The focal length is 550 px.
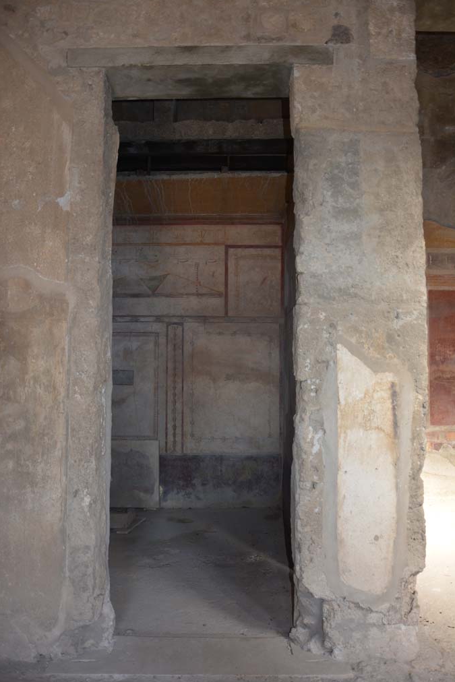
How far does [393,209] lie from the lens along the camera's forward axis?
2299 mm

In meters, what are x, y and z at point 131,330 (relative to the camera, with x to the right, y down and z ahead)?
(-0.89, -0.10, 5.08)

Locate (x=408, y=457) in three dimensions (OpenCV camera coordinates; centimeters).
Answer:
(74, 48, 224)

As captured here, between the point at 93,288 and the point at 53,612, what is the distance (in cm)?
136

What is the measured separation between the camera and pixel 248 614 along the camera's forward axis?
268 centimetres

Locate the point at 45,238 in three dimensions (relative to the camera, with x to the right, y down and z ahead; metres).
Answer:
(-0.78, -0.44, 2.33)

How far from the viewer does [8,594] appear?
226 cm

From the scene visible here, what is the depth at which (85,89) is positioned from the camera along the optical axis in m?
2.38

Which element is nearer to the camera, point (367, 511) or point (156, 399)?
point (367, 511)

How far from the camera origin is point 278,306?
199 inches

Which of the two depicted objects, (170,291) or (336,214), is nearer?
(336,214)

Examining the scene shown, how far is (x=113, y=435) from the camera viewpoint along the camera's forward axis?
5.07 metres

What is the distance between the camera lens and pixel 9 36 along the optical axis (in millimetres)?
2375

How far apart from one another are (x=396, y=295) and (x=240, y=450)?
3029 mm

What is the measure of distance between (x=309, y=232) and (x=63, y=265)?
41.4 inches

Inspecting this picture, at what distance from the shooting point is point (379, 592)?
87.1 inches

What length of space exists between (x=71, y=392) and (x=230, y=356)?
282cm

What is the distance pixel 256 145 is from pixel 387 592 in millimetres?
3426

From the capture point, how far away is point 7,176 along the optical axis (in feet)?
7.73

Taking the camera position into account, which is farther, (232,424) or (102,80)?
(232,424)

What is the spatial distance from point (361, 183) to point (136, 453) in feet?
11.4
